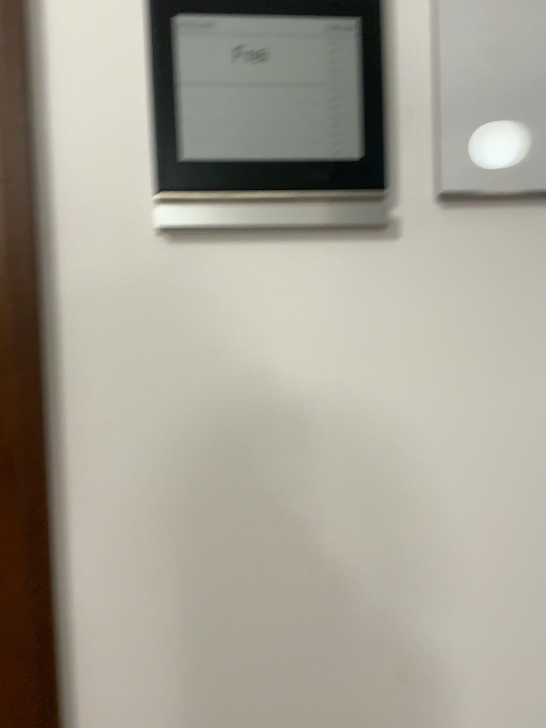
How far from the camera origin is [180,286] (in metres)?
0.60

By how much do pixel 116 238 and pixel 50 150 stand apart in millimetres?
93

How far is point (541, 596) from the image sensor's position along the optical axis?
68 centimetres

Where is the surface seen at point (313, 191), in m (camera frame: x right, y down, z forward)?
(0.04, -0.16, 0.61)

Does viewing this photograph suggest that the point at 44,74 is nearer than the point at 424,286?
Yes

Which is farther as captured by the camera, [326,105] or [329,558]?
[329,558]

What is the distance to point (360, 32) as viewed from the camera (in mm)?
596

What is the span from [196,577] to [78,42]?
49 centimetres

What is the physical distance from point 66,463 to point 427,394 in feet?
1.11

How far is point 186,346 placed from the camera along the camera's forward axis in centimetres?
61

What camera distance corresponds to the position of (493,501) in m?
0.66

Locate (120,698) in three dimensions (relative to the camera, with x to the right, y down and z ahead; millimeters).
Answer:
(-139, 304, 625)

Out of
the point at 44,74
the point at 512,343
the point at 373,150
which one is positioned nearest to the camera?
the point at 44,74

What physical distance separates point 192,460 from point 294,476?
0.31 feet

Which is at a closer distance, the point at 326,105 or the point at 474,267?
the point at 326,105

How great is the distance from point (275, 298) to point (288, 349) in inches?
1.9

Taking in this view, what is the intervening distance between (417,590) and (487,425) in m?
0.17

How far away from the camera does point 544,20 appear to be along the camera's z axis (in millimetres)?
628

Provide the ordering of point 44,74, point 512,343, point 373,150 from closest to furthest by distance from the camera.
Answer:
point 44,74
point 373,150
point 512,343

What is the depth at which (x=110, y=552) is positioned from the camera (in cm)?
61

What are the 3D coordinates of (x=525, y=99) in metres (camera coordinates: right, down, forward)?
(0.24, -0.25, 0.63)

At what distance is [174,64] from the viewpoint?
0.58m

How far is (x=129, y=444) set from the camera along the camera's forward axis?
0.61 meters
